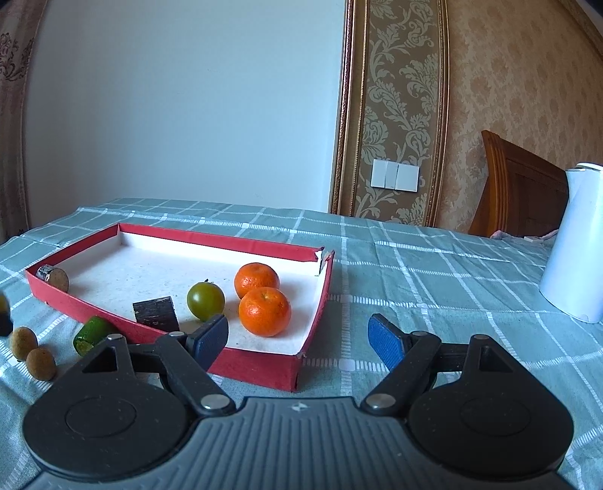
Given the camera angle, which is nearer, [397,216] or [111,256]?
[111,256]

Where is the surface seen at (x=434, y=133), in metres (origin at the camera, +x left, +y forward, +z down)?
(-0.473, 0.845, -0.409)

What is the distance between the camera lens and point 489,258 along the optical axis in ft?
1.572

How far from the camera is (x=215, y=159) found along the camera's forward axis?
0.857 meters

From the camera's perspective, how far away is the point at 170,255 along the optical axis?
357 mm

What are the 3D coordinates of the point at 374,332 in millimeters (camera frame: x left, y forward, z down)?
(-34, 120, 36)

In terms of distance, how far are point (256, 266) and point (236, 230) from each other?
0.796 ft

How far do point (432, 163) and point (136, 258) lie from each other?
0.934 meters

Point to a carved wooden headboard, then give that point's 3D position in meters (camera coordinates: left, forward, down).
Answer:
[524, 196], at (-0.990, 0.928, -0.238)

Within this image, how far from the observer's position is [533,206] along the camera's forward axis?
953 millimetres

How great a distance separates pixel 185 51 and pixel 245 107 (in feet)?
1.015

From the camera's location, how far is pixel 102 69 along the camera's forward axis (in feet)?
2.190

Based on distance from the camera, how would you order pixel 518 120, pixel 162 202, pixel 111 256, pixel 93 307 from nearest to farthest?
pixel 93 307 → pixel 111 256 → pixel 162 202 → pixel 518 120

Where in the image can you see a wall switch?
[395,173]

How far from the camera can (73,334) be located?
0.621 feet

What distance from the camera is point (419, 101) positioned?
0.798m

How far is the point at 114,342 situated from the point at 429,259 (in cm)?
45.7

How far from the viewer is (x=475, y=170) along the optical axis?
0.973 m

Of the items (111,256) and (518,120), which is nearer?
(111,256)

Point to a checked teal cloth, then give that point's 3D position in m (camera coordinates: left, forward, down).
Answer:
(433,271), at (-0.205, 0.393, 0.032)
